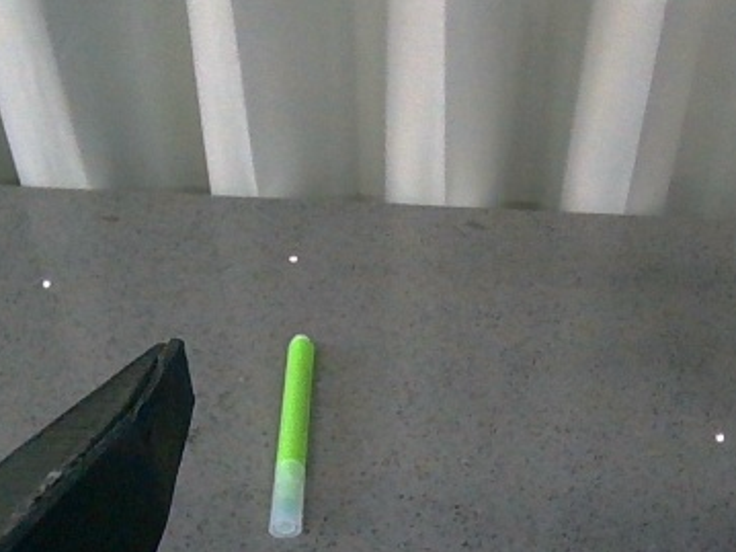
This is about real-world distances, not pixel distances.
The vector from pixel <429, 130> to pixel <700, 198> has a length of 25.0cm.
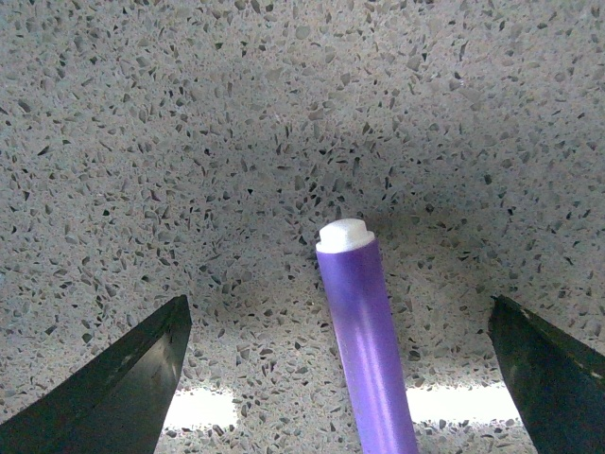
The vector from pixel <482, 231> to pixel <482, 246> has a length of 0.4cm.
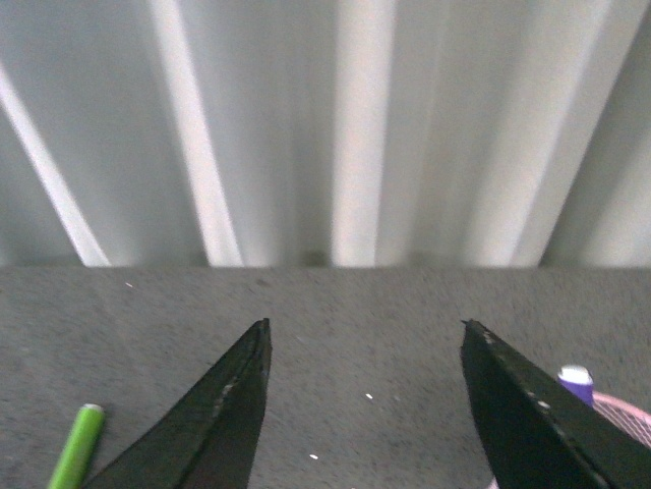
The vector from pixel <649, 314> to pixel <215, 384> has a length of 48.9cm.
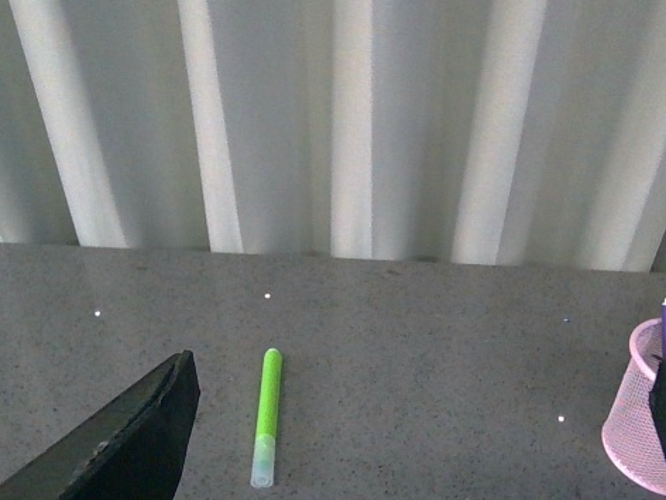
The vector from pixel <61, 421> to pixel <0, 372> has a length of 9.4cm.
